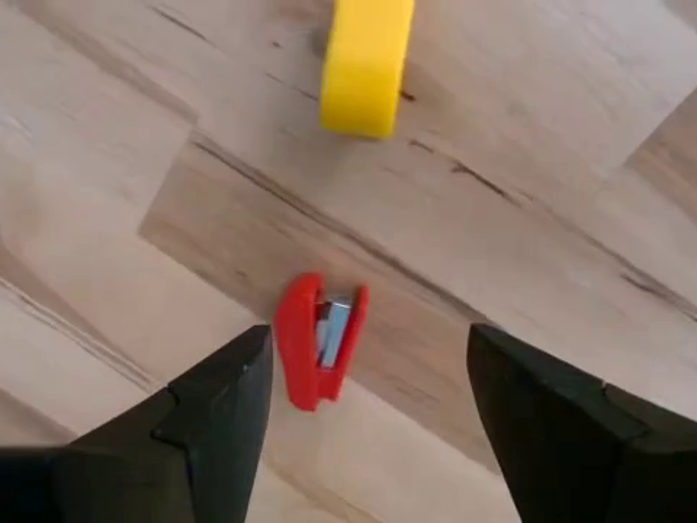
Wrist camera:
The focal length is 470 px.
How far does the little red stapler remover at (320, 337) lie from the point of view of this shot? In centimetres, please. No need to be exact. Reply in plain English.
The distance between the lens and the little red stapler remover at (320, 337) is 14 centimetres.
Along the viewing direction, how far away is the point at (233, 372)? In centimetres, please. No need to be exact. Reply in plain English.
The point at (233, 372) is at a depth of 8 centimetres.
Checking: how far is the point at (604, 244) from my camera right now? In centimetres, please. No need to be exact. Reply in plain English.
The point at (604, 244) appears at a camera distance of 14 centimetres.
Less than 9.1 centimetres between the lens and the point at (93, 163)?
no
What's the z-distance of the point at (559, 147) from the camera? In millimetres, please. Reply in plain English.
The range from the camera to the point at (559, 147) is 129 millimetres.
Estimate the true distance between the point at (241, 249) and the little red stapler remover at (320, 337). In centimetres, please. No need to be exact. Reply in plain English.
The real-world distance between the point at (241, 249) and the little red stapler remover at (320, 337) is approximately 4 centimetres.
